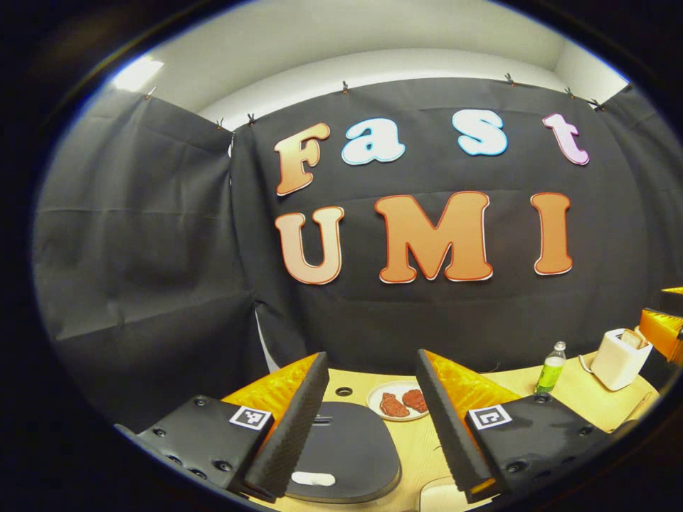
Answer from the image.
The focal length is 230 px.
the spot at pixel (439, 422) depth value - 7 centimeters
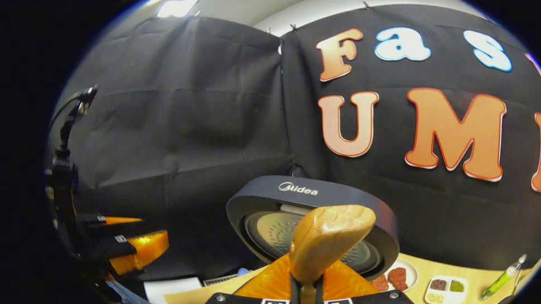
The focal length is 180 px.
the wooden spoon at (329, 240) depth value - 7 centimeters
